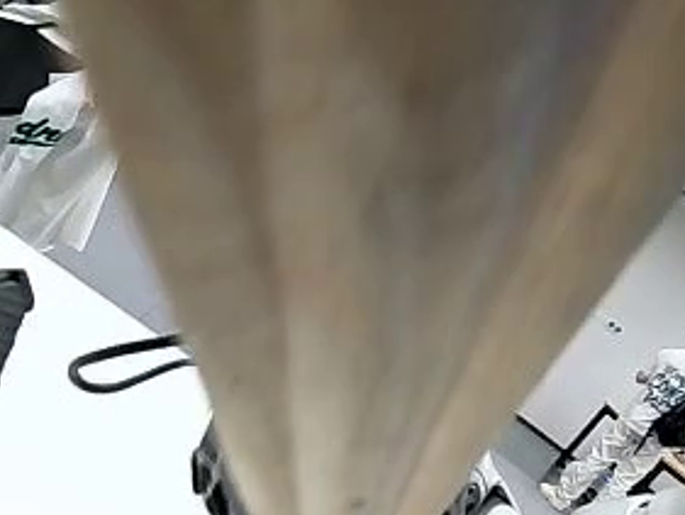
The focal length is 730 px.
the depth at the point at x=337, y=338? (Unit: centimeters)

I'd say 9 centimeters.

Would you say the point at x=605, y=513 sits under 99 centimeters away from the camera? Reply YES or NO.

YES

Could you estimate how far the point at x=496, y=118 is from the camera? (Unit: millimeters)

The depth is 70 millimeters.

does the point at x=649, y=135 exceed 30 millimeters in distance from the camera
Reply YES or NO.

YES

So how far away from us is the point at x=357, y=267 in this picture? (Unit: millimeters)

80 millimeters.

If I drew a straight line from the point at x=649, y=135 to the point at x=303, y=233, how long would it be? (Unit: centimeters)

Approximately 4 centimeters.

